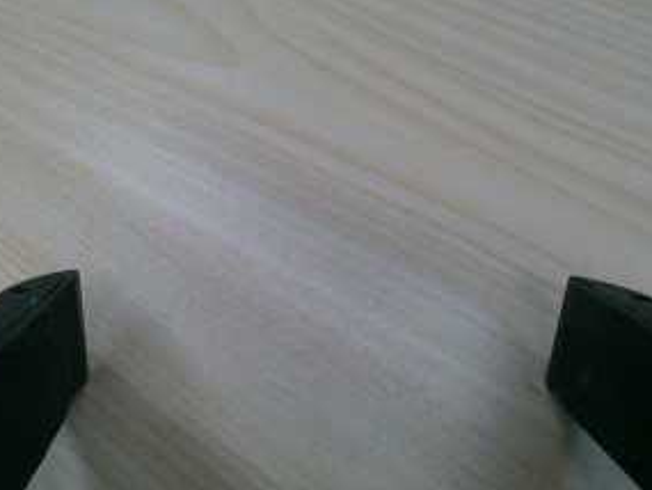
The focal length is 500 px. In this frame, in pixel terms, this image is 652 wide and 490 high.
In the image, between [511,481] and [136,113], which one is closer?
[511,481]

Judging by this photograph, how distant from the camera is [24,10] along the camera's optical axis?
13.8cm

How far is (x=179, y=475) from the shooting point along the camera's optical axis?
8.7 centimetres

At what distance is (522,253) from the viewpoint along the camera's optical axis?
0.12m

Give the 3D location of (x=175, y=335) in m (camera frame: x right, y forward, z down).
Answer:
(-0.031, 0.099, 0.019)

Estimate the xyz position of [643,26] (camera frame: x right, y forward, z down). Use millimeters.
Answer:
(93, 159, -64)

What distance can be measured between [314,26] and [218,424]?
114 mm

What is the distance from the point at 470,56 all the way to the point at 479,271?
68 mm

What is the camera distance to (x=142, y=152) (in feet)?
0.39

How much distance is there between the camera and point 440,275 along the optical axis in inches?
4.43

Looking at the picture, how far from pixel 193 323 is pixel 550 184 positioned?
0.09 m

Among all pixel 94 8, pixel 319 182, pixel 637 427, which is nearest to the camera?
pixel 637 427

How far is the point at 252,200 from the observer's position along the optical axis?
0.382 feet

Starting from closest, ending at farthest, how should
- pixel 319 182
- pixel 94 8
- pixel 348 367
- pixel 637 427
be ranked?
pixel 637 427 → pixel 348 367 → pixel 319 182 → pixel 94 8

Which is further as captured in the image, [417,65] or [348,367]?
[417,65]

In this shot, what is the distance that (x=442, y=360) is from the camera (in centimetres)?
10.3

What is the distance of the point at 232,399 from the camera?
94 mm

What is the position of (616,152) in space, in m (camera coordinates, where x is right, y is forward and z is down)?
(0.072, 0.134, -0.023)

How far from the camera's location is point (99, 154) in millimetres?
118

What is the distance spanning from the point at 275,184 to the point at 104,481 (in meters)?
0.07

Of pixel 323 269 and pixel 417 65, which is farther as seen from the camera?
pixel 417 65

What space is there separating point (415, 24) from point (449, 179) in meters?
0.06
